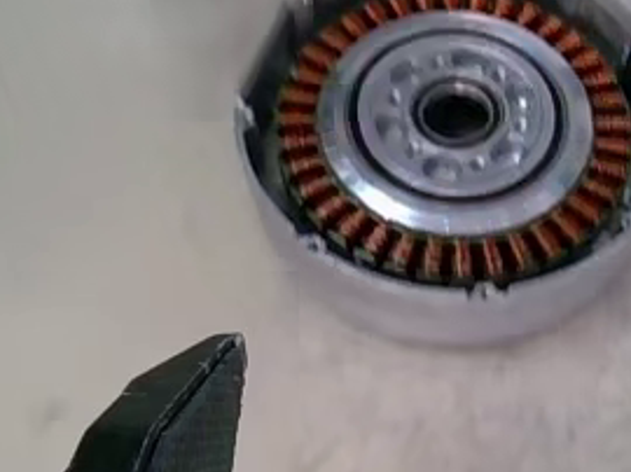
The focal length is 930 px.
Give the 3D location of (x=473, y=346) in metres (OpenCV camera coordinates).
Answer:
(0.034, 0.023, 0.193)

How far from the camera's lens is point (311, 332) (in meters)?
0.20

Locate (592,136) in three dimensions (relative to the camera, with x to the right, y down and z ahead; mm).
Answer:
(59, -21, 190)

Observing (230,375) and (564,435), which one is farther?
(564,435)

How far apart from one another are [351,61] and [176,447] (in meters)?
0.13

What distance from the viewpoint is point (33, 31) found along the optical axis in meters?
0.24

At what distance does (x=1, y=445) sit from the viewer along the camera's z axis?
189 millimetres

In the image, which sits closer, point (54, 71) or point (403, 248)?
point (403, 248)

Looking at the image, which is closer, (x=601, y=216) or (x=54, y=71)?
(x=601, y=216)

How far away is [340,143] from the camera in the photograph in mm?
192

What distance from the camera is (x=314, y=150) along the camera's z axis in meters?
0.20

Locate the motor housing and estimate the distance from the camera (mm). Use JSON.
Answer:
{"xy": [456, 129], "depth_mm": 195}

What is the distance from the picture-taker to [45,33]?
240 mm

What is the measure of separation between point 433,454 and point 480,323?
0.092 feet

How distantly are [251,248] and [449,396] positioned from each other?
0.05 metres

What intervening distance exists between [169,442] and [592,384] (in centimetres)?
12.6

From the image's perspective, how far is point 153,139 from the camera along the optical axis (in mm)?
222

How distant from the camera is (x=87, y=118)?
0.23 metres
